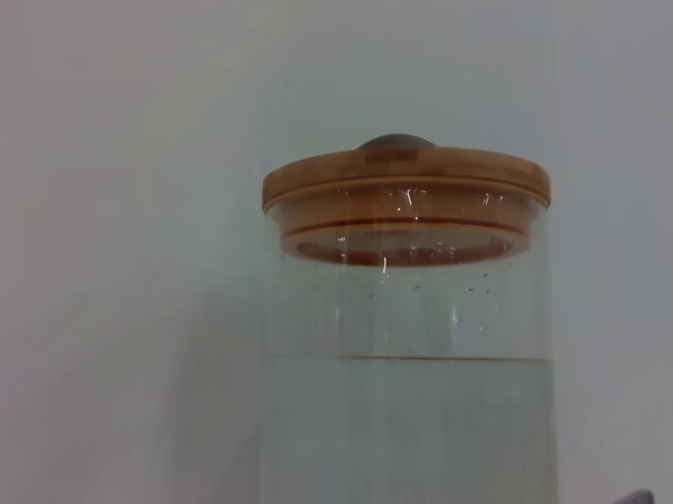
- Camera distance of the wooden lid at pixel (405, 189)?
- 27.5 cm
- How far does the spot at (314, 432) sit from the spot at (89, 269)?
- 19.9 cm
- Which of the spot at (478, 209) or the spot at (89, 269) is the shorter distance from the camera?
- The spot at (478, 209)
